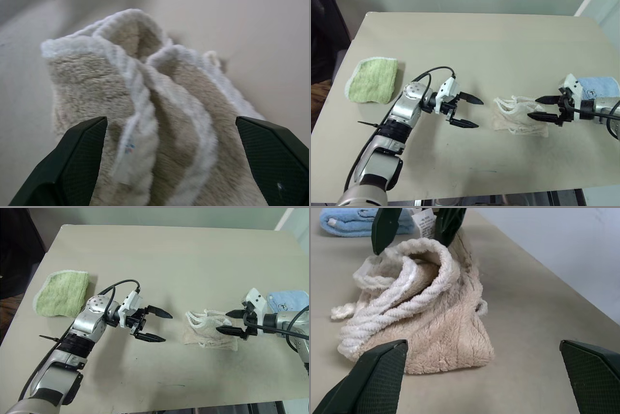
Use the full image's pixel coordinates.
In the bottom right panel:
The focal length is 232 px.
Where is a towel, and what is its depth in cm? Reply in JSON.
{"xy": [425, 322], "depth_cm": 16.6}
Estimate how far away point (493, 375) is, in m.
0.16
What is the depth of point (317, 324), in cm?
18.7
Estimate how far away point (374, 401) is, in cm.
6.8
